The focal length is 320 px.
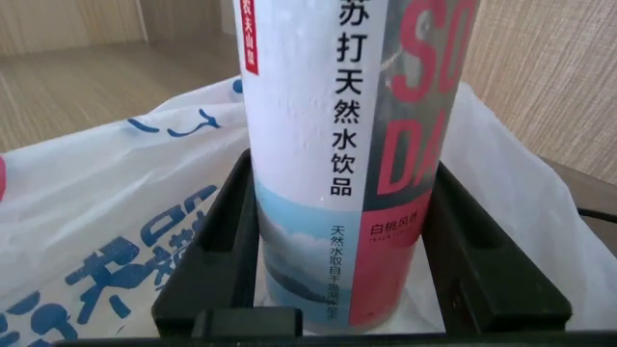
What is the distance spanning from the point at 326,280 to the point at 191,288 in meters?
0.04

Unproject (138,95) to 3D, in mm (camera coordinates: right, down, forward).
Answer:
(-161, -74, 301)

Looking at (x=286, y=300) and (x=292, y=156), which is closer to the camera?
(x=292, y=156)

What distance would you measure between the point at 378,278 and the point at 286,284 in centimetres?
2.8

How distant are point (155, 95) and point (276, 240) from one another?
26.7cm

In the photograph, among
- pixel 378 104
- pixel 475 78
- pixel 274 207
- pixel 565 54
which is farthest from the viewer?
pixel 475 78

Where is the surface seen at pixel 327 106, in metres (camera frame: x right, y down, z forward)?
(0.004, -0.014, 0.066)

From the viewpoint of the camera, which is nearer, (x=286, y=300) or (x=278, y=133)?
(x=278, y=133)

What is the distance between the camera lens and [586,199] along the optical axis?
0.22m

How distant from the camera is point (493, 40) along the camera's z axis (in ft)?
0.96

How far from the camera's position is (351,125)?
0.219 ft

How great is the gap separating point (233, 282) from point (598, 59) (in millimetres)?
327

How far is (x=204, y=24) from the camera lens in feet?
1.68

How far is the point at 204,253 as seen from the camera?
0.08 meters

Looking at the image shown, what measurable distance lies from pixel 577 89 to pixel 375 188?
29.4 centimetres

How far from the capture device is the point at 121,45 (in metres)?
0.41

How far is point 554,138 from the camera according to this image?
287 mm

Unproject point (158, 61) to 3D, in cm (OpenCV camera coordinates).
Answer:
(-17.6, -13.3, 37.4)

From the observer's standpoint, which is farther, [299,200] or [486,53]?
[486,53]

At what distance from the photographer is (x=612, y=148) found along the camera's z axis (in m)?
0.26

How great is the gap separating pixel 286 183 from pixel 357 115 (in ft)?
0.08

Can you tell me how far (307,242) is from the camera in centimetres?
8.5

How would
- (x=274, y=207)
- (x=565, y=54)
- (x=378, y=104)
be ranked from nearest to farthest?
1. (x=378, y=104)
2. (x=274, y=207)
3. (x=565, y=54)
